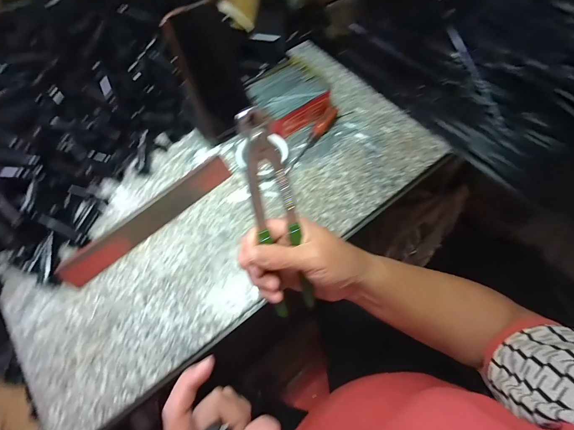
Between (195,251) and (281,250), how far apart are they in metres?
0.190

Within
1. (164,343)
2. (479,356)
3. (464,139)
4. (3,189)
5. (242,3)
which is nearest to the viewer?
(479,356)

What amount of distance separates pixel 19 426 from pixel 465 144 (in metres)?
0.712

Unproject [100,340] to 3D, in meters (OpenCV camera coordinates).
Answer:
(-0.226, 0.153, 0.354)

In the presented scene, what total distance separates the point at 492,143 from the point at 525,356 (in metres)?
0.342

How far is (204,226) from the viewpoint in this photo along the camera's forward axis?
16.63 inches

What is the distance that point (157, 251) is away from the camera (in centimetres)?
40.5

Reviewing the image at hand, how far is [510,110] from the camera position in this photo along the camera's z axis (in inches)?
19.11

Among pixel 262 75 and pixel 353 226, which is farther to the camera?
pixel 262 75

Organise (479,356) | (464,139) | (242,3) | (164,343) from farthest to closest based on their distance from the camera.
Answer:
(242,3) > (464,139) > (164,343) > (479,356)

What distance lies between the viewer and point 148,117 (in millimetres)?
473

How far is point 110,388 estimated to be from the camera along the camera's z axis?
332mm

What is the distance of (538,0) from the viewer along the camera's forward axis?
1.499ft

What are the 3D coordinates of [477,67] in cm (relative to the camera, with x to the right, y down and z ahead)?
(31.4, -24.3, 50.5)

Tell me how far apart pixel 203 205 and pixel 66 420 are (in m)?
0.293

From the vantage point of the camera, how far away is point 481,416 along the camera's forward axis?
22.8 centimetres

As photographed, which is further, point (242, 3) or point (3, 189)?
point (242, 3)

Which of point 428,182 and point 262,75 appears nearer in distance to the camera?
point 262,75

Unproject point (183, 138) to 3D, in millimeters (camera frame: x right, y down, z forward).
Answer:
(-173, -127, 493)

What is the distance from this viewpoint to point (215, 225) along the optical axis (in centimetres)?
42.3

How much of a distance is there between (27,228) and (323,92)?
1.536ft

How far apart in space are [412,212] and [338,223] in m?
0.579

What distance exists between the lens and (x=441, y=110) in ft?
1.724
